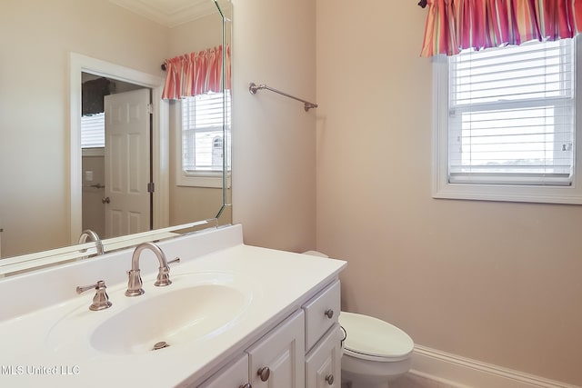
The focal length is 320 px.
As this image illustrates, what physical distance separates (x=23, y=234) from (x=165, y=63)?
73 cm

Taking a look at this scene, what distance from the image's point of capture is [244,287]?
963 mm

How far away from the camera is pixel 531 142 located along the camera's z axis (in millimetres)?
1553

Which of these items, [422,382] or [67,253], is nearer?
[67,253]

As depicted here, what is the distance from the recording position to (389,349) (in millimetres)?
1401

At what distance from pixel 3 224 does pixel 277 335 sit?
742 millimetres

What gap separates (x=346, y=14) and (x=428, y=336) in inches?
78.5

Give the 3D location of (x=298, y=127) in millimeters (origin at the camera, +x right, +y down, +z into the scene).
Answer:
(47, -403, 1913)

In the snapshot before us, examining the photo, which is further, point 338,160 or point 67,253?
point 338,160

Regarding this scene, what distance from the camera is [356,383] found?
1471 millimetres

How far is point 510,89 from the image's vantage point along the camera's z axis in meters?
1.59

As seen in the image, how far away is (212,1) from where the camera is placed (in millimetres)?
1374

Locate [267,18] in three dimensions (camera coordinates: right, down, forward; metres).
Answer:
(-0.12, -0.91, 1.64)

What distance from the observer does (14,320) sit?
74 centimetres

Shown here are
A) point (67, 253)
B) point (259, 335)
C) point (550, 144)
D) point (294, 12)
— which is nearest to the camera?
point (259, 335)

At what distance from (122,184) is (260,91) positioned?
84 centimetres

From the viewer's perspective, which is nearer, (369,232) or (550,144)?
(550,144)

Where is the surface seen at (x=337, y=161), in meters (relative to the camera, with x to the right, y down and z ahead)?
(0.30, -0.21, 2.03)

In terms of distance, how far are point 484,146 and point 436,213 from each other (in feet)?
1.40

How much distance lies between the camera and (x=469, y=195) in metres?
1.66

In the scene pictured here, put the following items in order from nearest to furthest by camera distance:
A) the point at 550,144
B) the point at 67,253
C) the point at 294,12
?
the point at 67,253 < the point at 550,144 < the point at 294,12

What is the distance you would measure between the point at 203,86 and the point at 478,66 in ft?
4.62

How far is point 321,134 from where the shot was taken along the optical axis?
209cm
